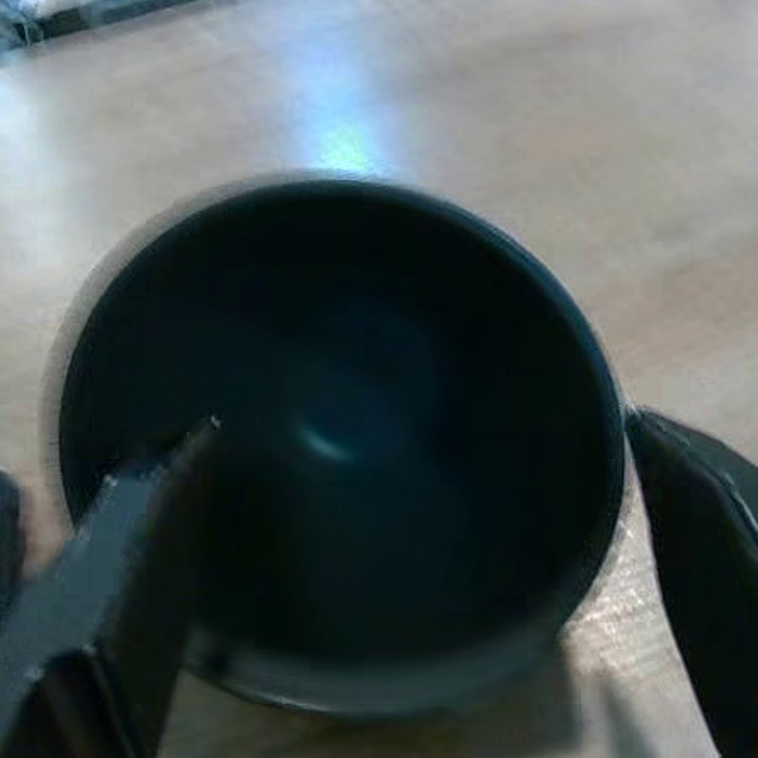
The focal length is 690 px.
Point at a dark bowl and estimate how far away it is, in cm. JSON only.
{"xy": [407, 383], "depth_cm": 13.8}
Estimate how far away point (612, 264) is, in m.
0.215
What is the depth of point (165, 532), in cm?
8.0
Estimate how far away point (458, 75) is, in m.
0.342
